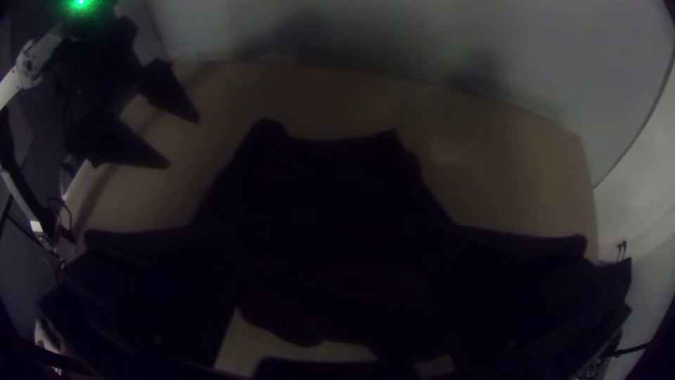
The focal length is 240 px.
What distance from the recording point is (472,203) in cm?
26.1

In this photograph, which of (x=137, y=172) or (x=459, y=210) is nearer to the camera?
(x=459, y=210)

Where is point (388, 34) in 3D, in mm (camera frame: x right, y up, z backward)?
(110, 278, -469)

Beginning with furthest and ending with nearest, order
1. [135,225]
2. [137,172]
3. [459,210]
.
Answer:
[137,172] → [135,225] → [459,210]

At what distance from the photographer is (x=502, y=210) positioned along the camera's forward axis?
0.247 meters

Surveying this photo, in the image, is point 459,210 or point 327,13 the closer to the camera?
point 459,210

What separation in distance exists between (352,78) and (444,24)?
0.225 metres

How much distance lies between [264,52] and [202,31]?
0.981 feet

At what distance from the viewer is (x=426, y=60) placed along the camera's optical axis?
478 millimetres

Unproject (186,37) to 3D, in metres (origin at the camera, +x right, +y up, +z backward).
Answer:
(-0.616, 0.502, -0.744)

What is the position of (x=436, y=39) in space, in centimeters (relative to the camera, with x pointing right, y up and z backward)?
(20.4, 25.5, -42.8)

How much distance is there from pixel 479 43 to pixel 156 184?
0.684 m

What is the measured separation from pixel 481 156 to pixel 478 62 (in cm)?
25.5

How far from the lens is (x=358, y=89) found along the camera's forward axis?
0.416 m

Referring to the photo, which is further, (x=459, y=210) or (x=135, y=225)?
(x=135, y=225)

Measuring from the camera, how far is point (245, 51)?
687mm

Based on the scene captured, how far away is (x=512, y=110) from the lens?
0.342m

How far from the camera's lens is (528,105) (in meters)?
0.419

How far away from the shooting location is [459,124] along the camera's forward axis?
33.8 centimetres

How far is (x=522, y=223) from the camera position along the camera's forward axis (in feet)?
0.755

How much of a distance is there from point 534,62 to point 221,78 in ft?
2.372

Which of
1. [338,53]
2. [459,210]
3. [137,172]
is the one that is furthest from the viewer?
[338,53]

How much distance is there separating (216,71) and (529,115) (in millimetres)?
735
